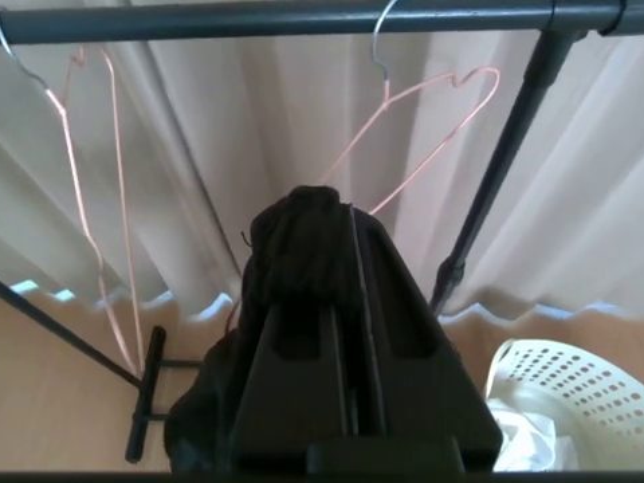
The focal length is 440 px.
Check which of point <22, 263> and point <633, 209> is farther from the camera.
Point <22, 263>
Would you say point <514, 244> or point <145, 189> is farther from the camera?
Point <514, 244>
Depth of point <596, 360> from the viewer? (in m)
1.068m
